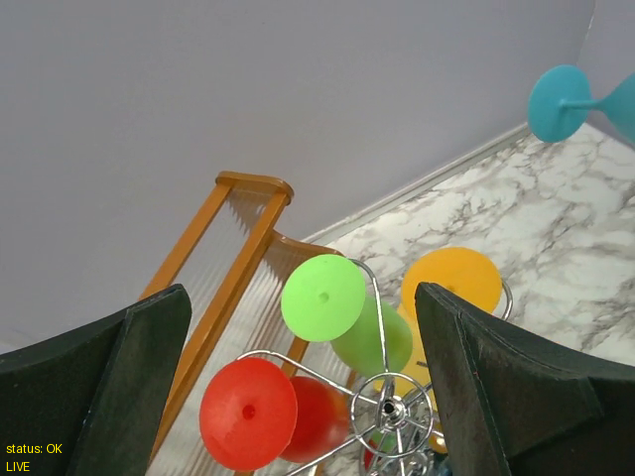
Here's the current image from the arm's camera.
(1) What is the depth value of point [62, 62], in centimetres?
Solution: 42.3 cm
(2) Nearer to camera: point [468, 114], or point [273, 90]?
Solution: point [273, 90]
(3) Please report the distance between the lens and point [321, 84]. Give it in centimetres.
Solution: 58.1 cm
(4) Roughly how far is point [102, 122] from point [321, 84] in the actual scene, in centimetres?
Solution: 30.4 cm
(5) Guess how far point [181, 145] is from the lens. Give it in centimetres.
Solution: 55.1 cm
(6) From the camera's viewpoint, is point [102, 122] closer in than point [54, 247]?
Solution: yes
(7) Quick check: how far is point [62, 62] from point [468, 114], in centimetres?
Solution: 66.8 cm
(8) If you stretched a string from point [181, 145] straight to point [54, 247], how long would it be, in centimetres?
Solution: 24.5 cm
